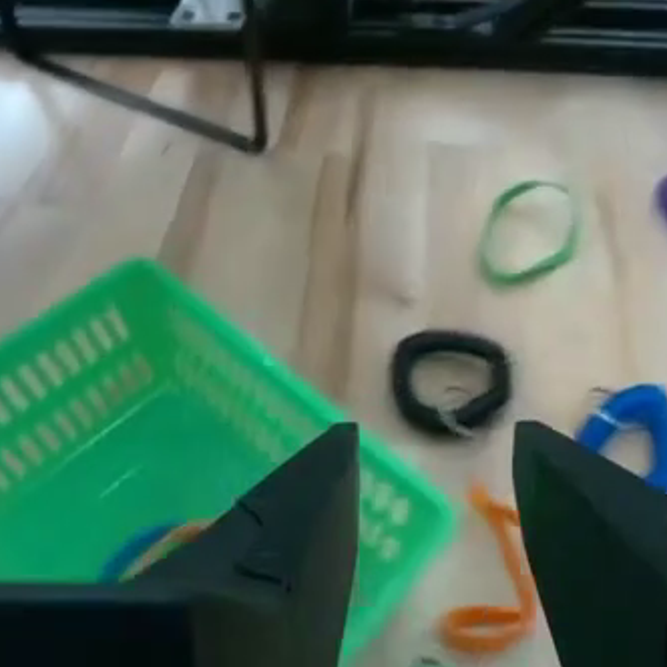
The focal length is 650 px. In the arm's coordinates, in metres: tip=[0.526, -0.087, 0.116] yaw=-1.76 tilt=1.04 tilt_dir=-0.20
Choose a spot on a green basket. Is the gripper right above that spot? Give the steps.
Green basket: at (101, 432)
Going straight down, the gripper lands at: (418, 586)
Error right in the picture ≈ -0.118 m
Error up in the picture ≈ 0.075 m
Picture right, in the arm's axes = (cos(yaw), sin(yaw)) = (cos(-1.76), sin(-1.76)) = (-0.188, -0.982)
Picture up, in the arm's axes = (-sin(yaw), cos(yaw)) = (0.982, -0.188)
Move = error right × picture right + error up × picture up = -0.118 × (-0.188, -0.982) + 0.075 × (0.982, -0.188) = (0.096, 0.102) m
Goal = tip + move = (0.526, -0.087) + (0.096, 0.102) = (0.622, 0.015) m
Length of the move = √(0.096² + 0.102²) = 0.140 m
Lined up (within 0.02 m)? 0.140 ≥ 0.02, so no
